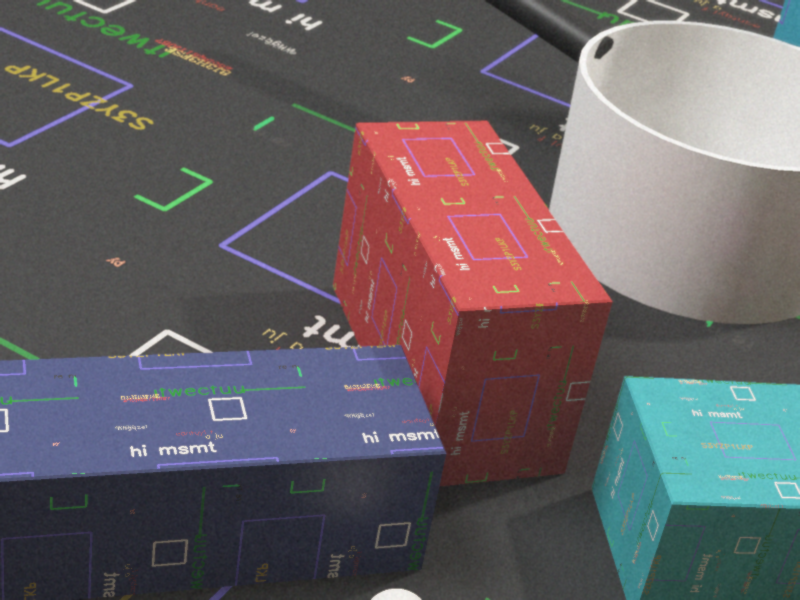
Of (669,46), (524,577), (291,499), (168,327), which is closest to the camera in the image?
(291,499)

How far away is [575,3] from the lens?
3.584 ft

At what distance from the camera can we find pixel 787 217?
0.725 metres

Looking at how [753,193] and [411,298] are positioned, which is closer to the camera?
[411,298]

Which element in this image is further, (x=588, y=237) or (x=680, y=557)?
(x=588, y=237)

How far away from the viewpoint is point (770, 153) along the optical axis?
86.7 cm

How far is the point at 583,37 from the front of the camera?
0.811m

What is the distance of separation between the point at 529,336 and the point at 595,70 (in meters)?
0.279

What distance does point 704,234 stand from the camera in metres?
0.732

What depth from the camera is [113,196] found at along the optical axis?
0.778 meters

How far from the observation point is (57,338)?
671mm

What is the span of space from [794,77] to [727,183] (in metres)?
0.161

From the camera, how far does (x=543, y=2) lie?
821 millimetres

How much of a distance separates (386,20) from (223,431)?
1.775ft

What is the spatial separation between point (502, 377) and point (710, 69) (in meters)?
0.341

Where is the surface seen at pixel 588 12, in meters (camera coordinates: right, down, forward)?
(0.141, -0.214, 1.082)

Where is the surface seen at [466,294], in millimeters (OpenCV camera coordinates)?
(26, -2, 578)
